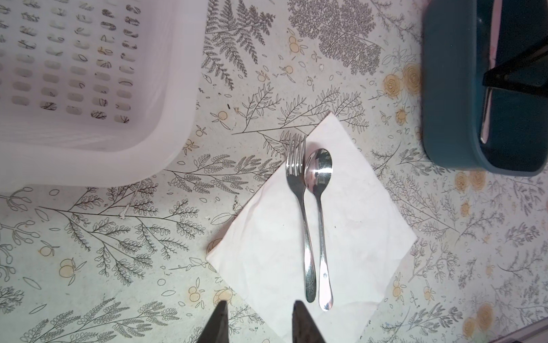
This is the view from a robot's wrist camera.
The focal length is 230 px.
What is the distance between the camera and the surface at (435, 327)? 0.316 meters
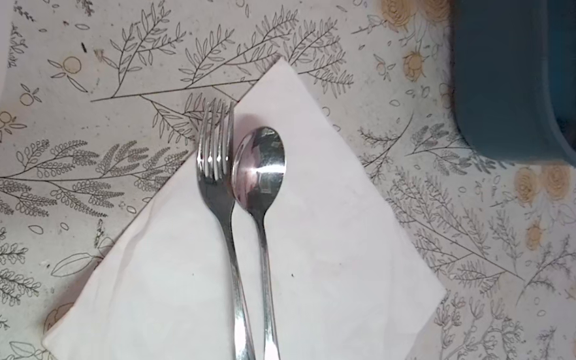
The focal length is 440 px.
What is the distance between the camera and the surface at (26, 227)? 0.183 meters
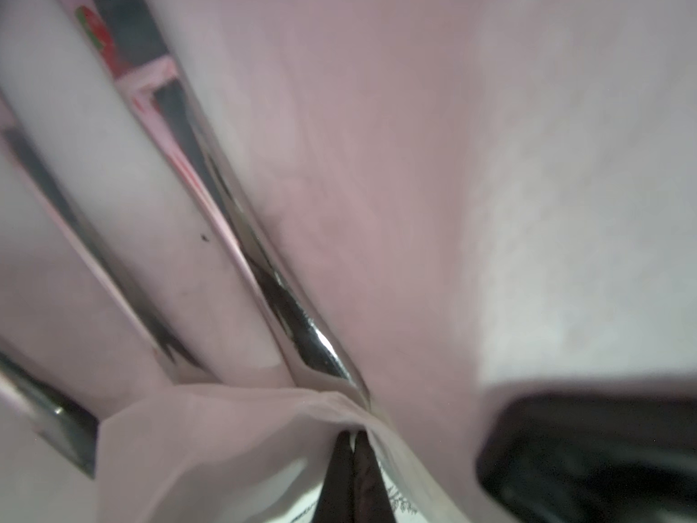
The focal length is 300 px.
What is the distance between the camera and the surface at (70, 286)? 0.065 meters
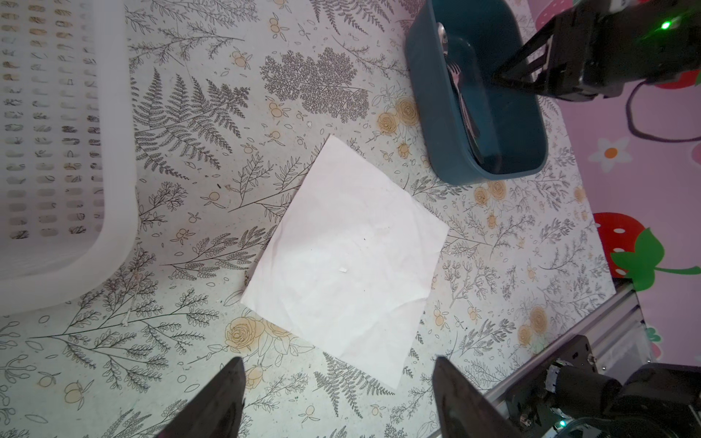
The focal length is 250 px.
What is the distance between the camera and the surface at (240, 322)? 0.229 meters
